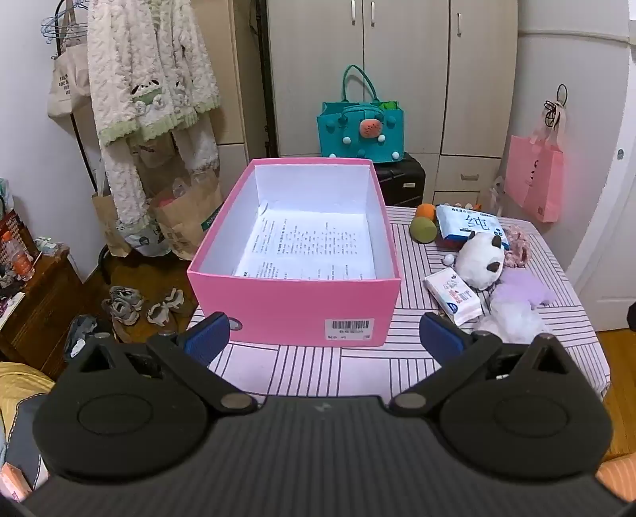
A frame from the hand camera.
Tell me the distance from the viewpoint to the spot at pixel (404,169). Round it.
The camera is 102 centimeters from the spot at pixel (404,169).
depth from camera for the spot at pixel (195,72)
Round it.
Roughly 91 centimeters from the viewpoint.
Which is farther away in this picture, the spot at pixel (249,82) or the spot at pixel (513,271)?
The spot at pixel (249,82) is more distant.
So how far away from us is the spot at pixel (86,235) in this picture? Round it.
Its depth is about 115 centimeters.
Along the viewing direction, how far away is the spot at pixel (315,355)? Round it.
Close to 32 centimeters.
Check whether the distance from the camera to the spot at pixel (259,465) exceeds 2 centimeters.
yep
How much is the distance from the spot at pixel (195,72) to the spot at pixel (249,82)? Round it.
~30 centimeters
